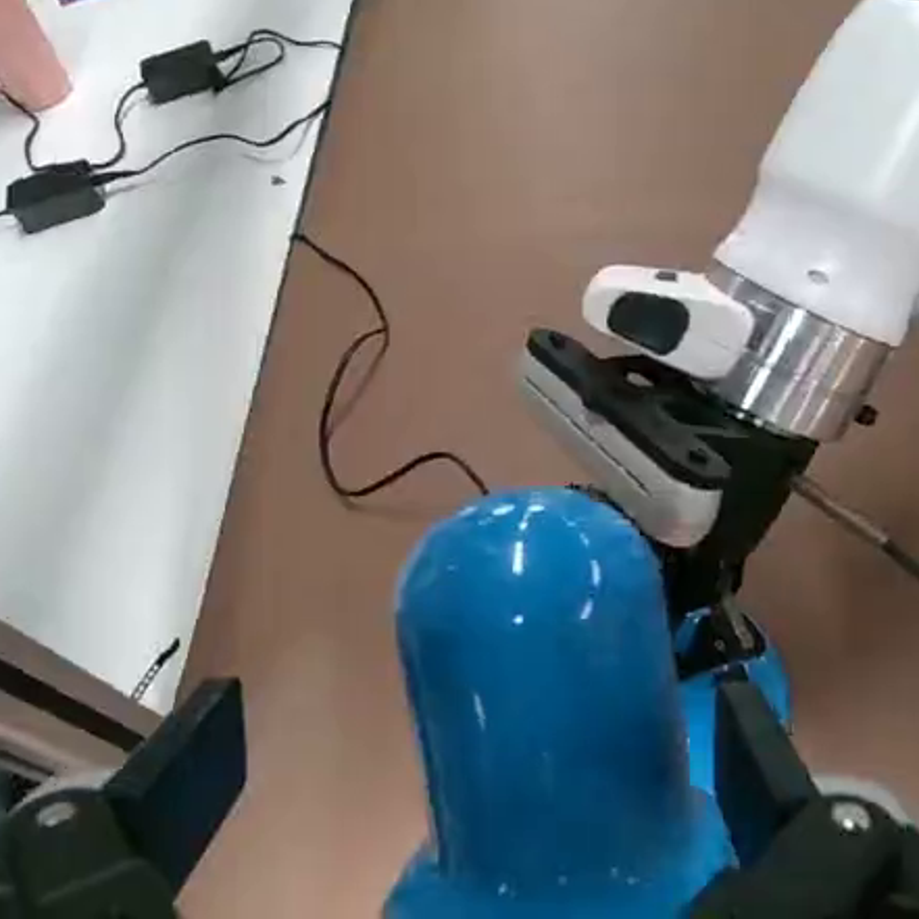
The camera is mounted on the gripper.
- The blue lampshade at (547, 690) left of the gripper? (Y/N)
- N
